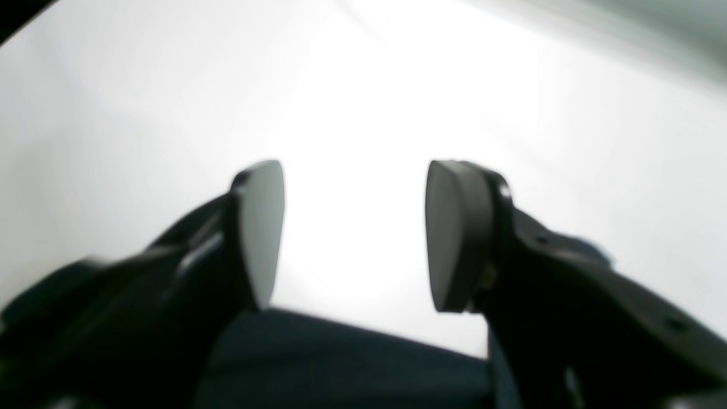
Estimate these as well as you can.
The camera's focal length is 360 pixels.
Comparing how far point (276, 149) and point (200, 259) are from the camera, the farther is point (276, 149).
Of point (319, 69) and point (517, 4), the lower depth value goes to point (319, 69).
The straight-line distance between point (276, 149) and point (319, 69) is four inches.
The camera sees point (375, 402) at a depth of eight inches.
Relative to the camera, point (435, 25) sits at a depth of sixteen inches.
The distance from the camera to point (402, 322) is nine inches.
